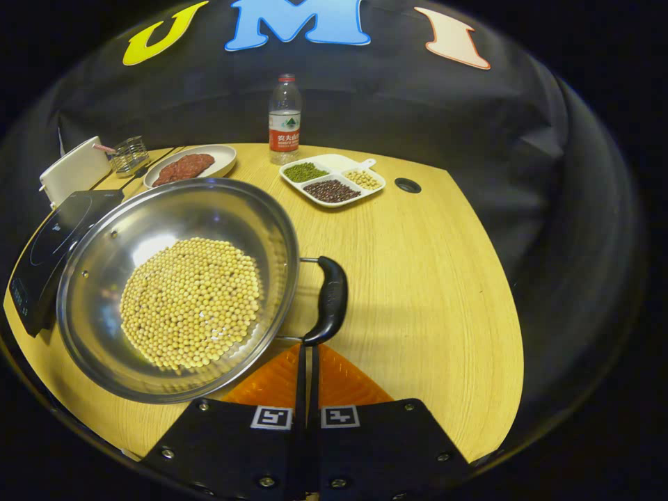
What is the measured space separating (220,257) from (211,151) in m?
0.386

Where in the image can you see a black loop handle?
(332, 299)

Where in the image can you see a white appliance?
[73,177]

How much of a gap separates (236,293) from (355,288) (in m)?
0.128

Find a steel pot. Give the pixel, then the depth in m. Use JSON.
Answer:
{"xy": [139, 229], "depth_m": 0.205}

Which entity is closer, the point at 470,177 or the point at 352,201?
the point at 352,201

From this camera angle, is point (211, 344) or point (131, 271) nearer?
point (211, 344)

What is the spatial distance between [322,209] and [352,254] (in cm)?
10.3

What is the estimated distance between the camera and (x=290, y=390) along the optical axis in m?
0.084

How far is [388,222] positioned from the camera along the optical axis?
0.331 metres

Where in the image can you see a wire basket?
(131, 154)

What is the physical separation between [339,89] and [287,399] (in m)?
0.590

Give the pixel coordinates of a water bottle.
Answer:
[284, 122]

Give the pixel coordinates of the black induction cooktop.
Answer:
[44,244]

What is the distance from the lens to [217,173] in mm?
345

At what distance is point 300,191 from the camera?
33.9 centimetres

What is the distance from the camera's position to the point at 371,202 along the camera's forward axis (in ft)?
1.177

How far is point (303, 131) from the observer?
0.484 metres

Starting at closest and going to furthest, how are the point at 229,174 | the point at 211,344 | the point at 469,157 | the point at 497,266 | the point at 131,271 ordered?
the point at 211,344 → the point at 131,271 → the point at 497,266 → the point at 229,174 → the point at 469,157

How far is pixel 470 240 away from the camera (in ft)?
1.080

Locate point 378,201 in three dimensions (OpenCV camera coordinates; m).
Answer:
(0.077, -0.094, 0.365)

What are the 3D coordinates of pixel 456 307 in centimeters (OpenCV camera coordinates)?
(15.6, 7.8, 24.1)

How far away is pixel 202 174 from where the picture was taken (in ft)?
1.247
